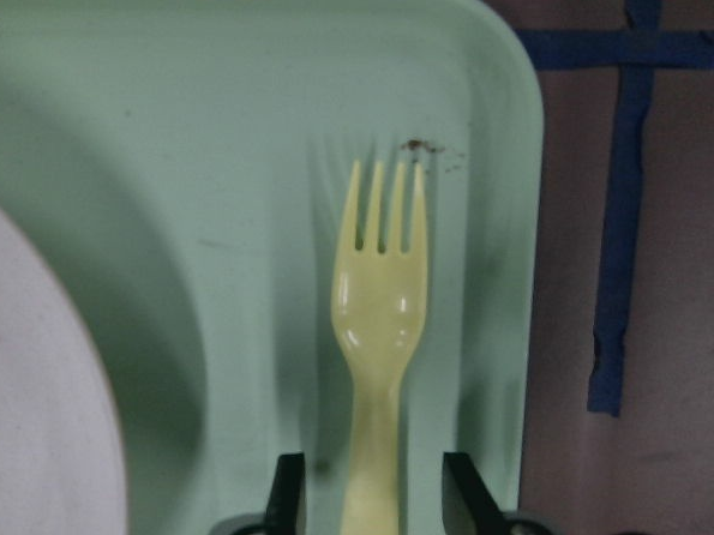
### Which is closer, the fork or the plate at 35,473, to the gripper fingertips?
The fork

